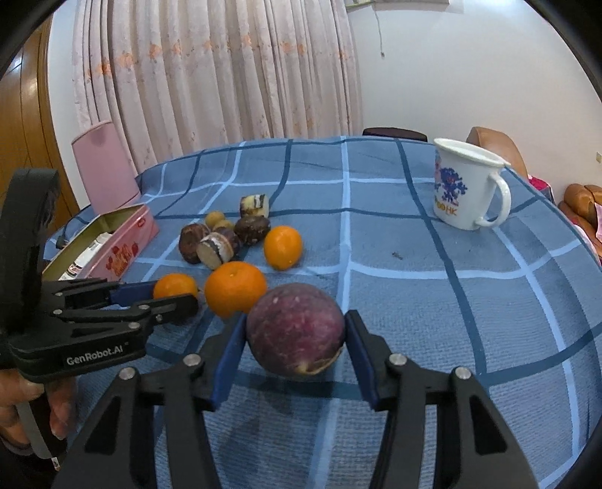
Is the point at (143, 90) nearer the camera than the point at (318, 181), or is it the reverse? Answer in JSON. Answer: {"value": "point at (318, 181)"}
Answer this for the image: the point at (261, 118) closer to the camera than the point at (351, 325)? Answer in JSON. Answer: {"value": false}
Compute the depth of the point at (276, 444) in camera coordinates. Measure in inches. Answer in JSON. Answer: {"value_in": 3.7}
